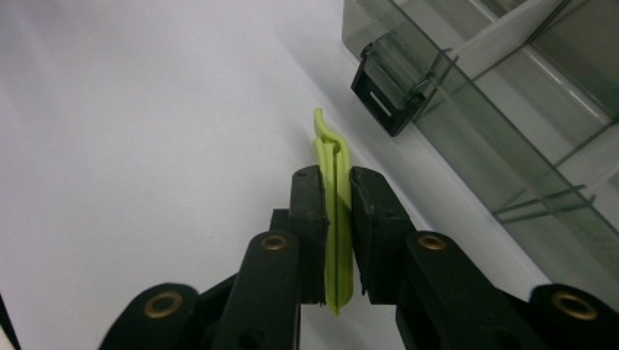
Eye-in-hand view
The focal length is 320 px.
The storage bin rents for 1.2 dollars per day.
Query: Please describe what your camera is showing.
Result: A black gripper is holding a thin, folded yellow-green item above a plain white surface, with a clear compartment box at the upper right.
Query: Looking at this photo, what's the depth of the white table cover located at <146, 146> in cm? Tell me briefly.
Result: Close to 12.9 cm.
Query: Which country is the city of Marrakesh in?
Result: Morocco
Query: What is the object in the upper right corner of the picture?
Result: A clear plastic compartment box
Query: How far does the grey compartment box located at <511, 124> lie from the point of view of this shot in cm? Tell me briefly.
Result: Maybe 8.1 cm.
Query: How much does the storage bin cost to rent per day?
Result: It costs 1.2 dollars per day.
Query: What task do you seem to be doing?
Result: Picking up or placing a small item
